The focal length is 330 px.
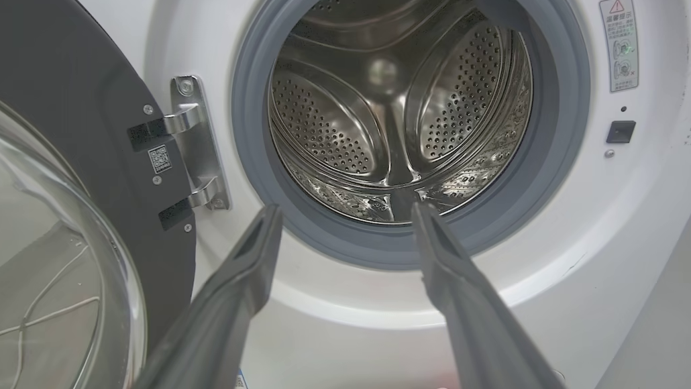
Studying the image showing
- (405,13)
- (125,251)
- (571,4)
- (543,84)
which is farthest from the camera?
(405,13)

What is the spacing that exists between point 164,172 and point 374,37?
1.607 ft

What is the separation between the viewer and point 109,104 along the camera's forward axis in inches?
9.34

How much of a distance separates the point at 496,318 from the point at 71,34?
0.28 metres

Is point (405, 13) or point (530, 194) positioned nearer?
point (530, 194)

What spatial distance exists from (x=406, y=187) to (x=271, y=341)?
1.506ft

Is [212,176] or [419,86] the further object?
[419,86]

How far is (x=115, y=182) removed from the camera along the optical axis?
0.25m

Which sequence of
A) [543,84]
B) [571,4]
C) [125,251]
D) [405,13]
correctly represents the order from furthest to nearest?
[405,13]
[543,84]
[571,4]
[125,251]

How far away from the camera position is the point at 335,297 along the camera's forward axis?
0.44 meters

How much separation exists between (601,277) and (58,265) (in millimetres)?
518

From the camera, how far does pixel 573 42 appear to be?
277mm

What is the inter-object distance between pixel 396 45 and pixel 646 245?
1.666ft

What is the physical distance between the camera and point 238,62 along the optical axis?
1.000ft

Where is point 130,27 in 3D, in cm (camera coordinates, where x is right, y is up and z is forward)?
(-18.0, 13.9, 27.5)

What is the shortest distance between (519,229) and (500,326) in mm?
357

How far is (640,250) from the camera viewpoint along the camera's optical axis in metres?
0.36

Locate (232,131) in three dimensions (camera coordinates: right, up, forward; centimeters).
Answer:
(-11.4, 6.4, 33.7)

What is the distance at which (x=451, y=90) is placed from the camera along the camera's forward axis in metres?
0.69

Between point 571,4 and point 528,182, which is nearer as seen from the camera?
point 571,4

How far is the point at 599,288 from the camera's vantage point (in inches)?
15.16

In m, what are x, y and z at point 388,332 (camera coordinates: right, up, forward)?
(0.056, -0.184, 0.439)

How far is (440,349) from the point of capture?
451 millimetres
